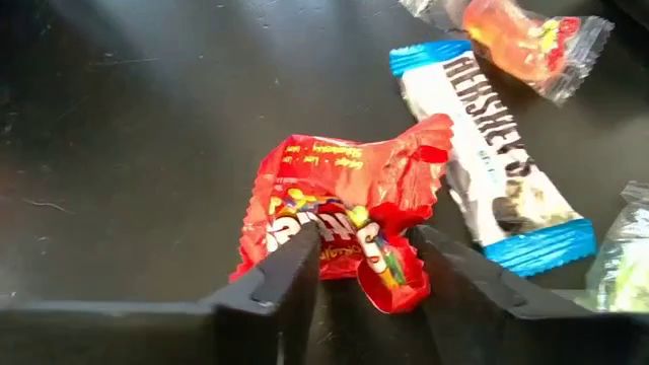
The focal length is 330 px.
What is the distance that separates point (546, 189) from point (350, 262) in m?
0.064

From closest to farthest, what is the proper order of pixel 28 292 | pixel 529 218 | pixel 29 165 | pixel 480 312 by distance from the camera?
pixel 480 312, pixel 529 218, pixel 28 292, pixel 29 165

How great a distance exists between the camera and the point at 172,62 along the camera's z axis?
0.549 ft

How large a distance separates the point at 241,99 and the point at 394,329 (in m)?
0.113

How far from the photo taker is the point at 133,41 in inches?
7.06

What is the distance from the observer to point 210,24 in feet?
0.558

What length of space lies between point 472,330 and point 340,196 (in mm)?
46

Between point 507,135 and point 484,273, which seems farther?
point 507,135

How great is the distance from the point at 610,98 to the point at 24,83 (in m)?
0.285

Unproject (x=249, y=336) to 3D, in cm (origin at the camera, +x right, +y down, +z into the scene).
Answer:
(-1.2, 2.3, 4.9)

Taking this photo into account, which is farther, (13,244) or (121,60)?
(121,60)

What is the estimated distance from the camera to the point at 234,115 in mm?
147

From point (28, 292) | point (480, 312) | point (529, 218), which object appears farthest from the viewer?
point (28, 292)

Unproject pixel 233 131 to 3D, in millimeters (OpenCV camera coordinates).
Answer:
(-41, -24, 145)

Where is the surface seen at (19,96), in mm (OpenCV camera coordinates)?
(-175, -50, 185)

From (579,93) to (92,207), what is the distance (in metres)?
0.204

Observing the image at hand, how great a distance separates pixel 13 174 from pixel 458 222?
21.2 centimetres

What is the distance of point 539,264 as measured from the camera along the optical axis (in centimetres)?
9.7

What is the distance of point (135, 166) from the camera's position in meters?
0.150

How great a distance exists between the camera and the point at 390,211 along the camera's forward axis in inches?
3.55

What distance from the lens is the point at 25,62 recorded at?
7.65 inches

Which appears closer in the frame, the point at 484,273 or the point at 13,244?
the point at 484,273

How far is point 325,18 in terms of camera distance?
15.5 centimetres
